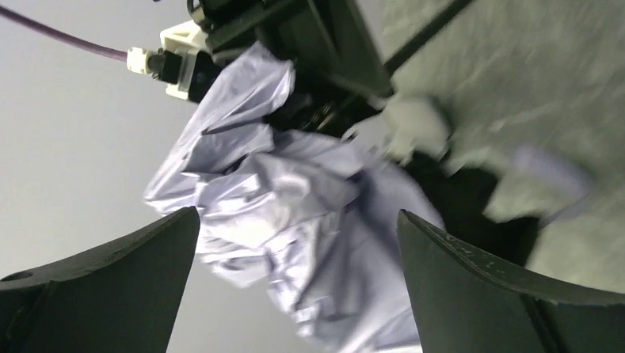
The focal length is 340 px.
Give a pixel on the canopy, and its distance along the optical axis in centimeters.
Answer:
(292, 200), 19.8 centimeters

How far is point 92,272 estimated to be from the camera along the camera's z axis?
0.079 metres

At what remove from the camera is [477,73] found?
1.599 feet

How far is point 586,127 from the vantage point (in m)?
0.347

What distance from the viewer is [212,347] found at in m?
0.610

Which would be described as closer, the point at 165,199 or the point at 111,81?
the point at 165,199

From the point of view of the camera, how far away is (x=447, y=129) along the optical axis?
0.548 metres

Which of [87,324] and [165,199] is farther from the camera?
[165,199]

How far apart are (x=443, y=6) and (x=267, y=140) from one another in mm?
490

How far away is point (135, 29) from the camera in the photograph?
0.636 m

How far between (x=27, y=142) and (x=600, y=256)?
2.661 feet

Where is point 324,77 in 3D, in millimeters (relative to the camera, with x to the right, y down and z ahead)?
(8, -64, 221)

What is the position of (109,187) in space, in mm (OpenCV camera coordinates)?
(-354, 20, 591)

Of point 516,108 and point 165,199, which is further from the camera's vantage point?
point 516,108

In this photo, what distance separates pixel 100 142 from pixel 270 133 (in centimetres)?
51.3

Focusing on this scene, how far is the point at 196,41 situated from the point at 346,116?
124 millimetres

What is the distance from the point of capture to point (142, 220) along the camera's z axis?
0.601m

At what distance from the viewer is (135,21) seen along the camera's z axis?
63.7cm
